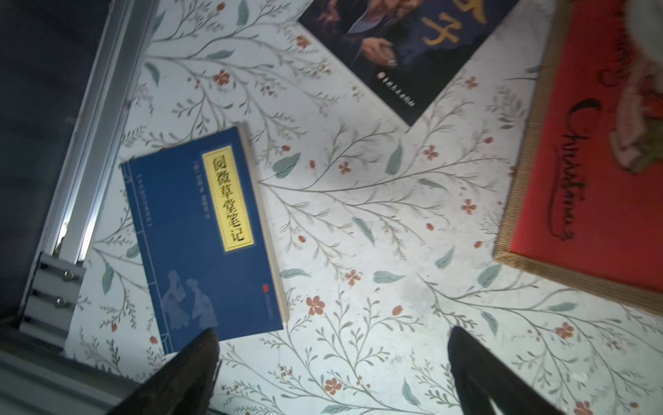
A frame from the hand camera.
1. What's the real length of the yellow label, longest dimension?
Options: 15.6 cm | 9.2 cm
9.2 cm
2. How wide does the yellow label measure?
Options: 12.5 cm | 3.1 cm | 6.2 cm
3.1 cm
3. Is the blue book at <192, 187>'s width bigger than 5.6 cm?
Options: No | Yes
Yes
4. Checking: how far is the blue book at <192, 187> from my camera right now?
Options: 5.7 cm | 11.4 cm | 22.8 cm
22.8 cm
